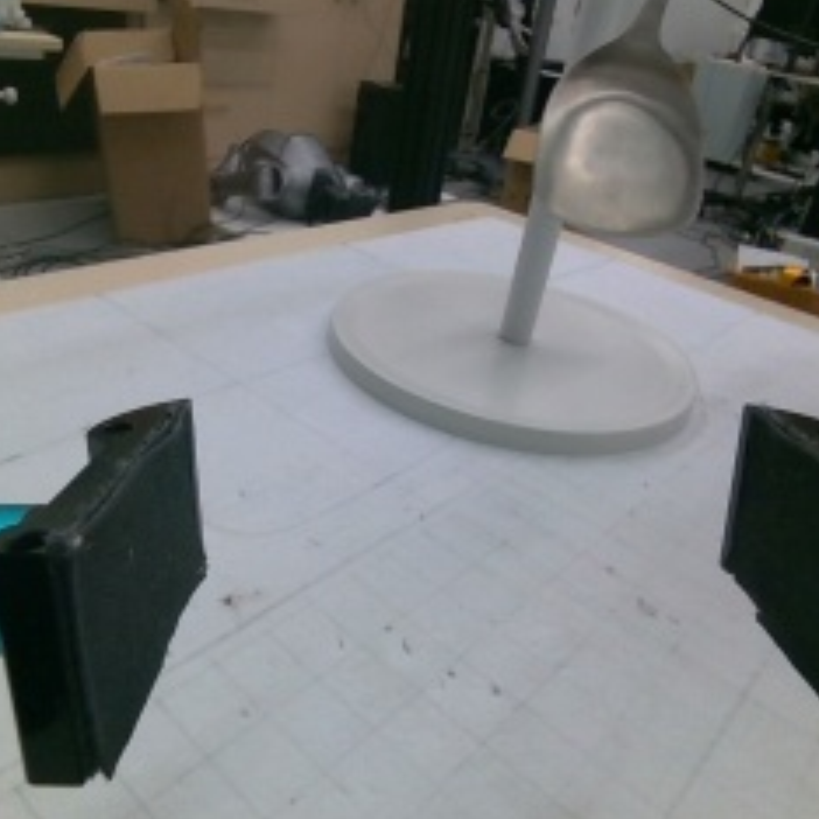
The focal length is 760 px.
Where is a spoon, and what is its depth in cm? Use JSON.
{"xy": [617, 183], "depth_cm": 36.3}
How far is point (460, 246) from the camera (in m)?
0.619
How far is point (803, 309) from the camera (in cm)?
262.0
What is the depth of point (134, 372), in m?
0.371
